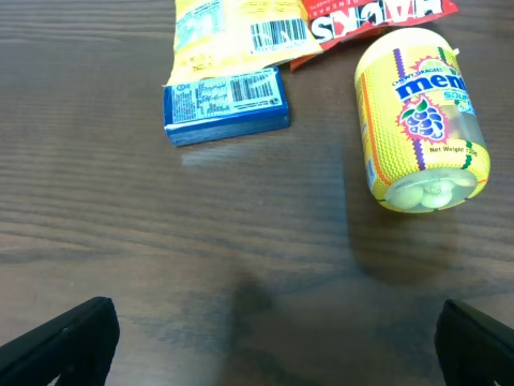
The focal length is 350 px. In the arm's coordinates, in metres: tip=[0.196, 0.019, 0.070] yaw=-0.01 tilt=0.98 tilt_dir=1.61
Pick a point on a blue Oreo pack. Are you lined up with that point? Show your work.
Blue Oreo pack: at (226, 106)
Going straight down, the gripper lands at: (283, 349)
Offset right in the image ~ -0.034 m
Offset up in the image ~ 0.135 m
Image right, in the arm's axes = (cos(yaw), sin(yaw)) = (cos(-0.01), sin(-0.01)) = (1.000, -0.010)
Image up, in the arm's axes = (-sin(yaw), cos(yaw)) = (0.010, 1.000)
Move = offset right * image right + offset up * image up = -0.034 * (1.000, -0.010) + 0.135 * (0.010, 1.000) = (-0.033, 0.135) m
Target = tip + move = (0.196, 0.019) + (-0.033, 0.135) = (0.163, 0.154) m
Distance to move = sqrt((-0.033)**2 + 0.135**2) = 0.139 m
Lined up (within 0.02 m)? 0.139 >= 0.02, so no
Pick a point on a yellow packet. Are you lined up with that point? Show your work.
Yellow packet: at (239, 35)
Going straight down, the gripper lands at: (283, 349)
Offset right in the image ~ -0.028 m
Offset up in the image ~ 0.191 m
Image right, in the arm's axes = (cos(yaw), sin(yaw)) = (cos(-0.01), sin(-0.01)) = (1.000, -0.010)
Image up, in the arm's axes = (-sin(yaw), cos(yaw)) = (0.010, 1.000)
Move = offset right * image right + offset up * image up = -0.028 * (1.000, -0.010) + 0.191 * (0.010, 1.000) = (-0.026, 0.191) m
Target = tip + move = (0.196, 0.019) + (-0.026, 0.191) = (0.170, 0.210) m
Distance to move = sqrt((-0.026)**2 + 0.191**2) = 0.193 m
Lined up (within 0.02 m)? 0.193 >= 0.02, so no
